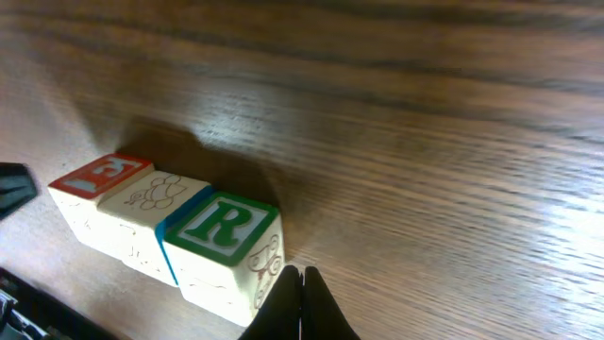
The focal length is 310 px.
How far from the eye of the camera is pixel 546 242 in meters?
0.074

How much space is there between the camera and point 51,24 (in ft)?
0.396

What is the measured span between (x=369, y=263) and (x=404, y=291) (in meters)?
0.015

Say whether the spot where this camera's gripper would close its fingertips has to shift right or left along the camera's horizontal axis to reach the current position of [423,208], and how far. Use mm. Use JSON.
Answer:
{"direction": "right", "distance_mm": 35}

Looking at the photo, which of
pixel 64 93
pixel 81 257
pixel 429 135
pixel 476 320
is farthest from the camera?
pixel 81 257

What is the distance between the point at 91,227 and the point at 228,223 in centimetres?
6.1

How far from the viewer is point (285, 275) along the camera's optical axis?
84 millimetres

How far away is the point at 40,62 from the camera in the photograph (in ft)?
0.452

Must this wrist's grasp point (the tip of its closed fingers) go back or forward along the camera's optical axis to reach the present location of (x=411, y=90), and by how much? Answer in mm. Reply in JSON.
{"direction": "back", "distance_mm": 24}

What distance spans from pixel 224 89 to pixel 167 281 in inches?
2.90

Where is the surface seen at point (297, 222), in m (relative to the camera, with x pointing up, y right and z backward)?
(-0.019, -0.001, -0.111)

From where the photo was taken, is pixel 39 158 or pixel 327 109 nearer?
pixel 327 109

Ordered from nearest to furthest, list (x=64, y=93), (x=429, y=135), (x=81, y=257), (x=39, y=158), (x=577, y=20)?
(x=577, y=20)
(x=429, y=135)
(x=64, y=93)
(x=39, y=158)
(x=81, y=257)

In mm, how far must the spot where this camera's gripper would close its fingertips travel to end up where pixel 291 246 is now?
25

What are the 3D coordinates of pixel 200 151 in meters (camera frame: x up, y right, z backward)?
(0.007, -0.038, -0.116)

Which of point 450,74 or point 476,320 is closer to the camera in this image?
point 450,74

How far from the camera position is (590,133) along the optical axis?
60 millimetres

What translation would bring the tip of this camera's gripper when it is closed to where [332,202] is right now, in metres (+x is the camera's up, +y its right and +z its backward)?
(0.024, 0.011, -0.004)

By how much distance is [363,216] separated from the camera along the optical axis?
0.096 metres

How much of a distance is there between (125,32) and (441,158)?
4.28 inches

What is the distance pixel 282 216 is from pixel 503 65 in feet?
0.262

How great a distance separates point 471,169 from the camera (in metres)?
0.074

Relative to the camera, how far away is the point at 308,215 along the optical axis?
0.106 metres

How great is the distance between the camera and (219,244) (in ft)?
0.317

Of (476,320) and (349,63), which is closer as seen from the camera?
(349,63)

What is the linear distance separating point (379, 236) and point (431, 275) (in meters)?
0.020

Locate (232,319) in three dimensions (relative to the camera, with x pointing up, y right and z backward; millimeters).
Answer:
(-52, -23, -105)
